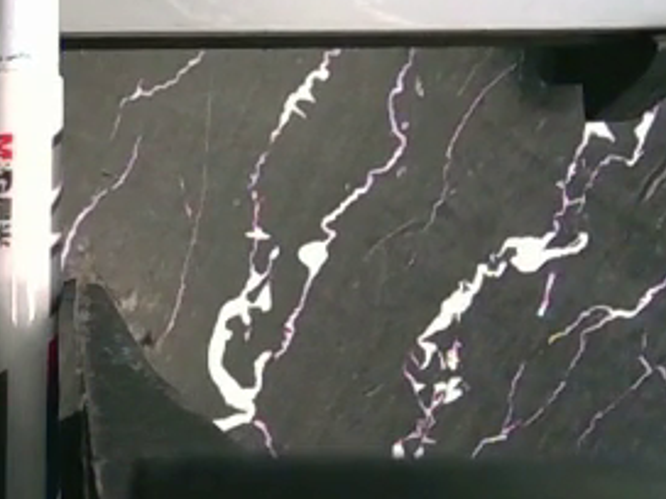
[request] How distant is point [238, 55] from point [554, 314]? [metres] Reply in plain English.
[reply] The actual distance between point [554, 314] and point [238, 55] is close to 0.108 m.
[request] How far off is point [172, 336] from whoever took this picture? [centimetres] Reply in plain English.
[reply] Seen from the camera, point [172, 336] lies at a depth of 24.7 cm.
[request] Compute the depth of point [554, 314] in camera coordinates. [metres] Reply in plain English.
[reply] Point [554, 314] sits 0.286 m from the camera.
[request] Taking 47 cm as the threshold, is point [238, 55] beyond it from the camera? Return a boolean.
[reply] False
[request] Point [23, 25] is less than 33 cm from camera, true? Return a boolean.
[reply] True
